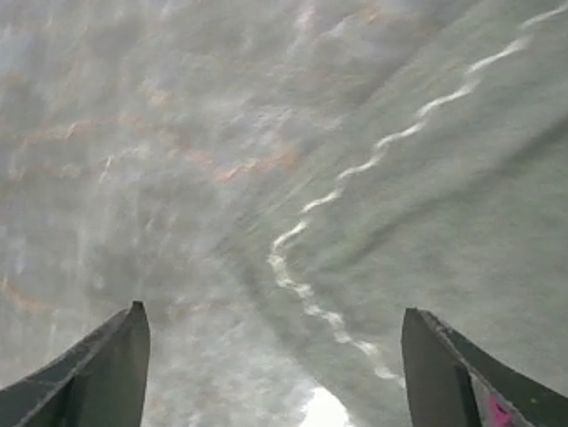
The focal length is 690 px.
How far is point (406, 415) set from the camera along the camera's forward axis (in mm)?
274

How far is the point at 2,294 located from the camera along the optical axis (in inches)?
14.99

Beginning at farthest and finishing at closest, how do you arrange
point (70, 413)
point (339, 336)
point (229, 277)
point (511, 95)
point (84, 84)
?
point (84, 84) → point (229, 277) → point (339, 336) → point (511, 95) → point (70, 413)

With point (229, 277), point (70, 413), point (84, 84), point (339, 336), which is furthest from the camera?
point (84, 84)

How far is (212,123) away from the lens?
12.72 inches

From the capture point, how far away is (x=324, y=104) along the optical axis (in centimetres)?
29.7

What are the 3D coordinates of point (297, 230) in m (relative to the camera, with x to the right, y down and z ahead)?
(0.006, 0.007, 0.300)

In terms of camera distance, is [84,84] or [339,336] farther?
[84,84]

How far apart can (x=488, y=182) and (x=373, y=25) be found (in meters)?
0.083

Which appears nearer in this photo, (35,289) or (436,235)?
(436,235)

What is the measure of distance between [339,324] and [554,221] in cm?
9.6

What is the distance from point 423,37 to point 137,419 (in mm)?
201

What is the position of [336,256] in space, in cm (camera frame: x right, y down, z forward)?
(2.2, 1.8, 29.1)

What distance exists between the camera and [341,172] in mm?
292

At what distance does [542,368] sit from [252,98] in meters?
0.168

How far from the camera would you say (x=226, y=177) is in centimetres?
31.8

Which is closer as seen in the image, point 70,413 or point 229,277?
point 70,413

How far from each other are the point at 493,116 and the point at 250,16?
0.400 ft

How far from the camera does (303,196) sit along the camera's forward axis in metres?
0.300

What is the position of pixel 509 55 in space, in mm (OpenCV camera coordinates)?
(87, -61, 263)

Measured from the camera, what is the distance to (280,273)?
303 millimetres

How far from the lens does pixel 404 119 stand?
0.921ft

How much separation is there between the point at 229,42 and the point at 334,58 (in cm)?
5.5
